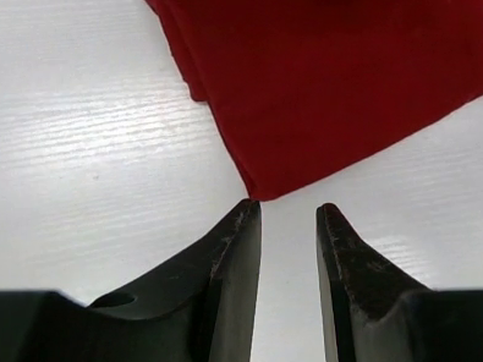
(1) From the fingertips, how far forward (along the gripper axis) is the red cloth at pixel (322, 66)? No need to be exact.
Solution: 15 cm
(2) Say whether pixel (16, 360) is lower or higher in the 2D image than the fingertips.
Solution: Lower
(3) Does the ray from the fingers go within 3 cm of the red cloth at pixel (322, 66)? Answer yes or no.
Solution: No
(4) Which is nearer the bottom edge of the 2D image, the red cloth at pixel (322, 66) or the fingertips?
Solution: The fingertips
